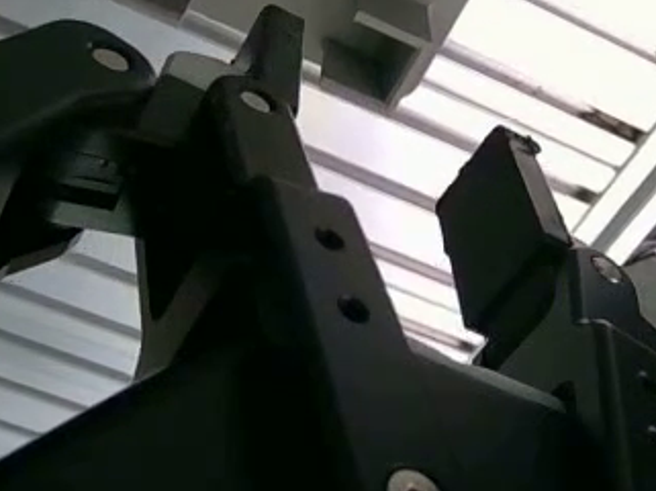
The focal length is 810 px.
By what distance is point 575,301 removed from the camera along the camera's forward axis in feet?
0.37

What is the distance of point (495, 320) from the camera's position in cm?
13.2

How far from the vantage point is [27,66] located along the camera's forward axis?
9.7 centimetres

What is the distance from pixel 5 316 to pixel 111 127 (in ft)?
1.35

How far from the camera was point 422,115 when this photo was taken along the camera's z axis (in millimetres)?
382

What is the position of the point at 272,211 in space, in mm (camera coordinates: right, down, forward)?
(-6, -4, 88)

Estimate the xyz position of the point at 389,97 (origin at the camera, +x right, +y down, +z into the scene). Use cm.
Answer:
(2.5, -6.1, 32.9)

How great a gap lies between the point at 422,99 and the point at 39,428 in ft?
1.10

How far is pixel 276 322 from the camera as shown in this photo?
0.262 feet

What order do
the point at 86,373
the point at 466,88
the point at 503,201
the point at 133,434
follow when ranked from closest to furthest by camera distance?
the point at 133,434 → the point at 503,201 → the point at 466,88 → the point at 86,373

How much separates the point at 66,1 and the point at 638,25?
0.26 metres

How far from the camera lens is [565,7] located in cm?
34.5

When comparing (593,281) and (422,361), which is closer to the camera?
(422,361)

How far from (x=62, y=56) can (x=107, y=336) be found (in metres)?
0.40

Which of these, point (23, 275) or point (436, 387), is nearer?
point (436, 387)

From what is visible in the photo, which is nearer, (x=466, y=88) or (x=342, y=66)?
(x=342, y=66)

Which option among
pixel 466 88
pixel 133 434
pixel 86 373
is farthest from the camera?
pixel 86 373

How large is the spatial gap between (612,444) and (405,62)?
0.838ft

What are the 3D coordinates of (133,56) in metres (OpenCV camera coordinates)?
(-0.027, -0.026, 0.110)

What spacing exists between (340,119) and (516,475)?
316mm

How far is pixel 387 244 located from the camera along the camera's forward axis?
431mm

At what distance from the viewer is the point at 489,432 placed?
0.08m

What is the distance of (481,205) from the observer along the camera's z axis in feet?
0.48
